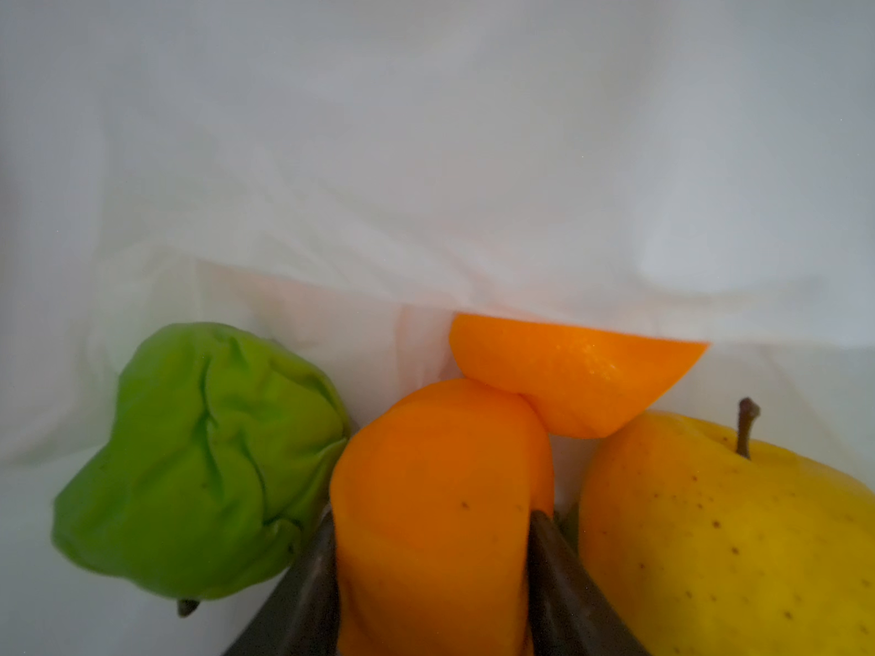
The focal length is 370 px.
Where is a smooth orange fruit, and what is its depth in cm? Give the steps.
Pixel: (591, 378)
Opposite edges: (567, 435), (580, 328)
Size in the image = sqrt((580 - 567)^2 + (435 - 328)^2) = 108 px
Actual size ≈ 2.9 cm
Distance = focal length * actual size / size in the image = 370 * 2.9 / 108 = 9.9 cm
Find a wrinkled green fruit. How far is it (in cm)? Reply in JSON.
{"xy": [189, 512], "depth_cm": 8.7}
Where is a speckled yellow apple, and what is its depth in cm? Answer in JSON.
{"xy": [753, 558], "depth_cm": 7.7}
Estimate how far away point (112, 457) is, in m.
0.088
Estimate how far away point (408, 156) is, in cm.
16.2
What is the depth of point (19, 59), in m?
0.131
